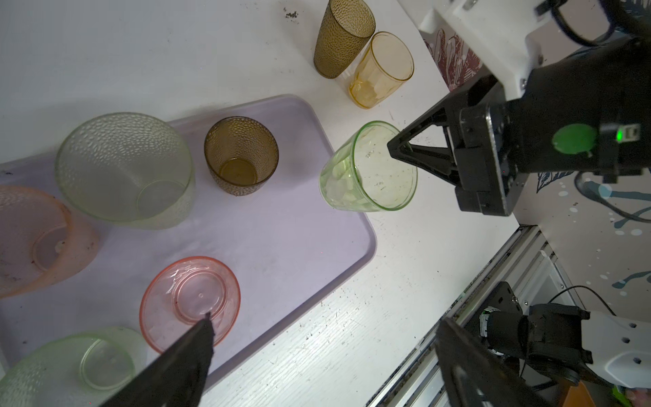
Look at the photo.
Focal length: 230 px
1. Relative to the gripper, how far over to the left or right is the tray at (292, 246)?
0.039m to the left
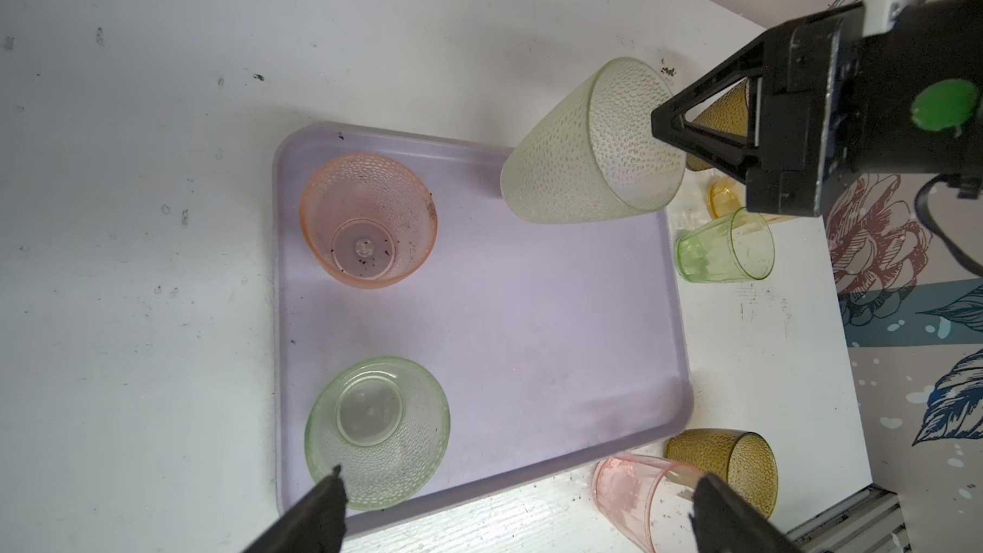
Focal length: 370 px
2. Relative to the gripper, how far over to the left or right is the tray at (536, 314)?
0.021m to the right
